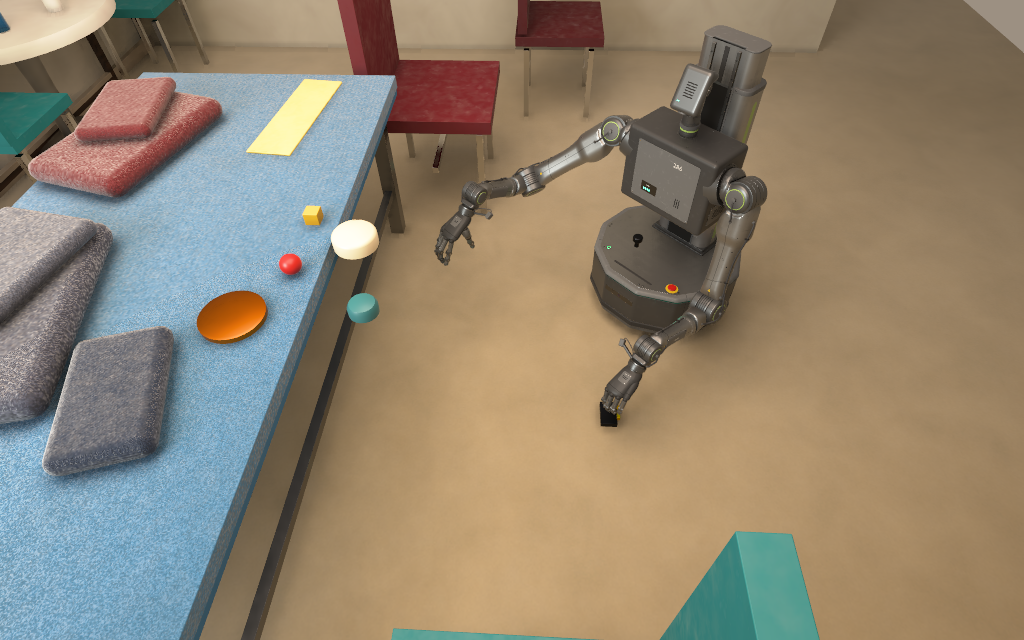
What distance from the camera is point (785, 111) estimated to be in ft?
11.693

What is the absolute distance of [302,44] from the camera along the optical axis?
421.7 centimetres

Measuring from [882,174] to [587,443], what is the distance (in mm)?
2335

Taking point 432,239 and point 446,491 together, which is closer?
point 446,491

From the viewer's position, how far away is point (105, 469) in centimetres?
123.9

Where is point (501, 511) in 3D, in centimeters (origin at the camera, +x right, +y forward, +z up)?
(-3.5, 193.3, -63.0)

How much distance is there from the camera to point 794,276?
2633 mm

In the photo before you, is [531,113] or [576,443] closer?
[576,443]

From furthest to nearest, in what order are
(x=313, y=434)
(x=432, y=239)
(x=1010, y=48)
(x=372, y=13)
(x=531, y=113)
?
(x=1010, y=48) > (x=531, y=113) > (x=432, y=239) > (x=372, y=13) > (x=313, y=434)

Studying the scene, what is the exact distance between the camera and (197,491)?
120.3 centimetres

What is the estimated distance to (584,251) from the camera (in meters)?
2.760

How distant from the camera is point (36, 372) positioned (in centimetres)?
131.8

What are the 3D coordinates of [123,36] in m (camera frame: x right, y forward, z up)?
(-2.693, 4.074, 1.965)

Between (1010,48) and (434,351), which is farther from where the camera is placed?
(1010,48)

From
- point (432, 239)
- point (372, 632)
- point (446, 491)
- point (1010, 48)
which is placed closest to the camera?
point (372, 632)

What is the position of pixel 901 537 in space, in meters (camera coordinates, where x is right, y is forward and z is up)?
(1.233, 1.860, -0.688)

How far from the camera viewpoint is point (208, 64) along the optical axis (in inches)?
160.31

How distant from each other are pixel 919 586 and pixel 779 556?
4.838 feet

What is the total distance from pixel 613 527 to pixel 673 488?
0.254m

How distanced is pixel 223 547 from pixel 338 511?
801 millimetres

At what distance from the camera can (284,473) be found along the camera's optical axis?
80.02 inches

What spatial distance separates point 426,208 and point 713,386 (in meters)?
1.636

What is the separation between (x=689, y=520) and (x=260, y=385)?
4.500ft
